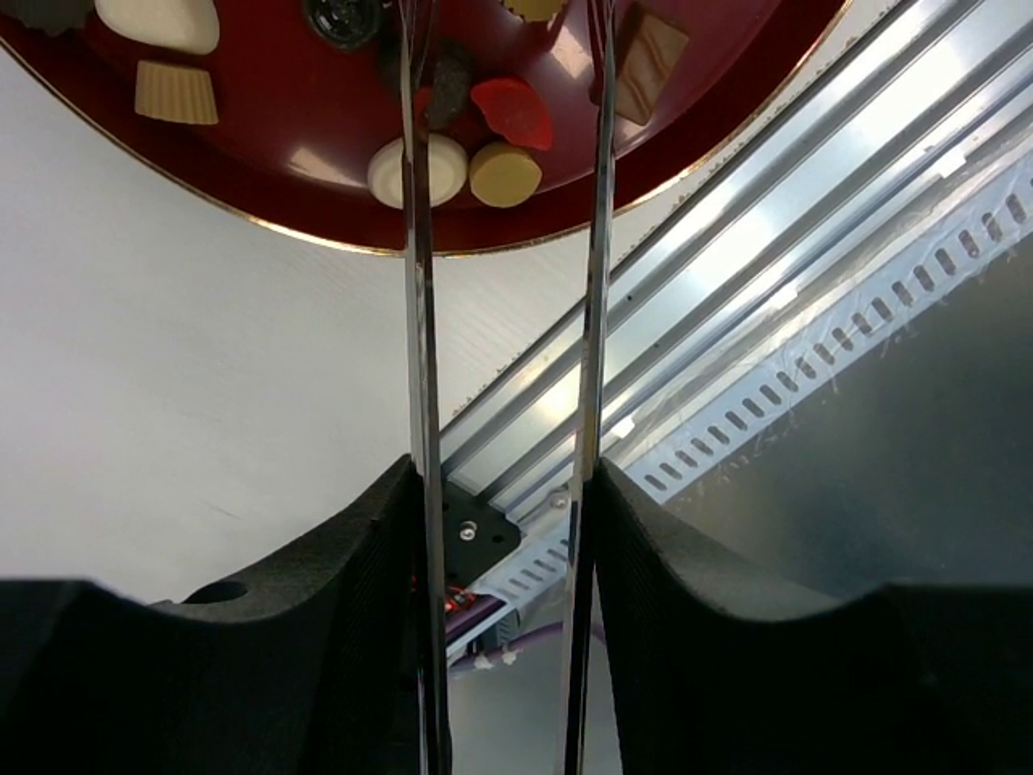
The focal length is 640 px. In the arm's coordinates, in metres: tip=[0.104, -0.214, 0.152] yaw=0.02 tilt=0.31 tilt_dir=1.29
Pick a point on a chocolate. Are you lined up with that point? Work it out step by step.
Chocolate: pixel (651, 44)
Going straight down, the gripper lands at: (474, 248)
Offset right in the picture ≈ 0.061 m
Offset up in the picture ≈ 0.079 m
Picture right, in the arm's axes = (cos(yaw), sin(yaw)) = (cos(0.02), sin(0.02)) = (1.000, 0.020)
Picture up, in the arm's axes = (-sin(yaw), cos(yaw)) = (-0.020, 1.000)
Move = offset right * picture right + offset up * picture up = 0.061 * (1.000, 0.020) + 0.079 * (-0.020, 1.000) = (0.059, 0.080) m
Target = tip + move = (0.104, -0.214) + (0.059, 0.080) = (0.163, -0.134) m
Length of the move = sqrt(0.059^2 + 0.080^2) = 0.099 m
Lined up (within 0.02 m)? 0.099 >= 0.02, so no
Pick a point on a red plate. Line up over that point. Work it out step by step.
Red plate: pixel (307, 112)
Going straight down, the gripper lands at: (474, 248)
Offset right in the picture ≈ -0.059 m
Offset up in the picture ≈ 0.056 m
Picture right, in the arm's axes = (cos(yaw), sin(yaw)) = (cos(0.02), sin(0.02)) = (1.000, 0.020)
Picture up, in the arm's axes = (-sin(yaw), cos(yaw)) = (-0.020, 1.000)
Move = offset right * picture right + offset up * picture up = -0.059 * (1.000, 0.020) + 0.056 * (-0.020, 1.000) = (-0.060, 0.055) m
Target = tip + move = (0.104, -0.214) + (-0.060, 0.055) = (0.044, -0.159) m
Length of the move = sqrt((-0.060)^2 + 0.055^2) = 0.081 m
Lined up to begin with (within 0.02 m)? 0.081 >= 0.02, so no
